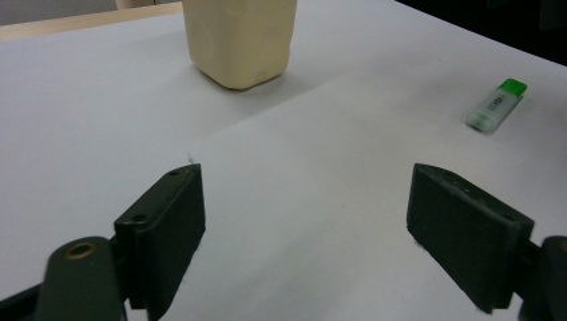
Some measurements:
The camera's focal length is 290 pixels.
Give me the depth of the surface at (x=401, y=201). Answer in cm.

about 21.2 cm

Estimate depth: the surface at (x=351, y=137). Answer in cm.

about 25.7 cm

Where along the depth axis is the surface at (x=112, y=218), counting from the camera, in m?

about 0.176 m

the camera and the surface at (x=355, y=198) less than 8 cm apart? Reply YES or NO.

NO

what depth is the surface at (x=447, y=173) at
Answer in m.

about 0.089 m

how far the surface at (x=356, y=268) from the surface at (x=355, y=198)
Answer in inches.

about 2.1 in

